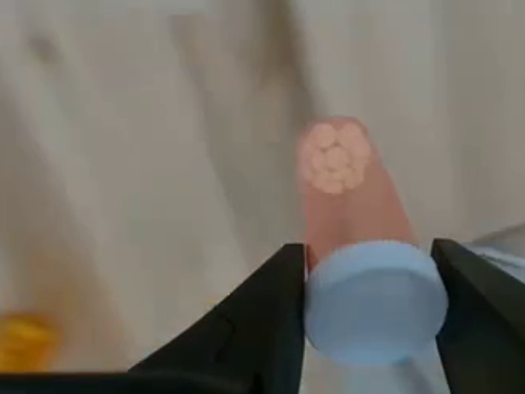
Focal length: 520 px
The distance from the fingertips to the pink bottle near <337, 190> is 16 mm.
